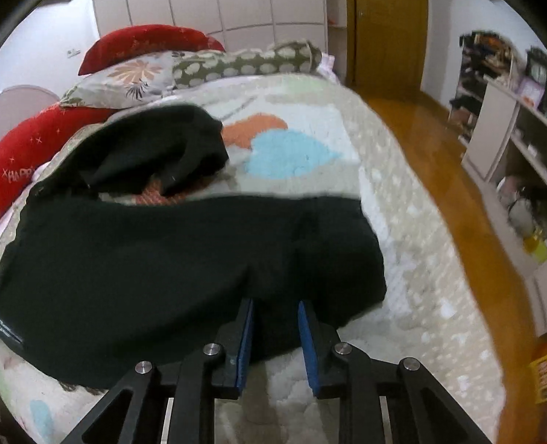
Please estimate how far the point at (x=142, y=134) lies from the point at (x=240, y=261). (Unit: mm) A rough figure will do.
181 millimetres
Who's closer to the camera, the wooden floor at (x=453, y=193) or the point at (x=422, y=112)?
the wooden floor at (x=453, y=193)
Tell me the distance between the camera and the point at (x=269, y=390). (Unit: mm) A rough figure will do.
94 millimetres
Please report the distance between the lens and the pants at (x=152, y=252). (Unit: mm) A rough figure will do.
146 millimetres
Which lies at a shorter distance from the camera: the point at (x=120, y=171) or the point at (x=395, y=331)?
the point at (x=395, y=331)
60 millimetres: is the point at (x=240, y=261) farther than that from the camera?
yes
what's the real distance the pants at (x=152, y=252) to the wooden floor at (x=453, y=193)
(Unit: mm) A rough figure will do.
1396 millimetres
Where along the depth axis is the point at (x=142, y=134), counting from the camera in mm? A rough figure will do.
199 millimetres
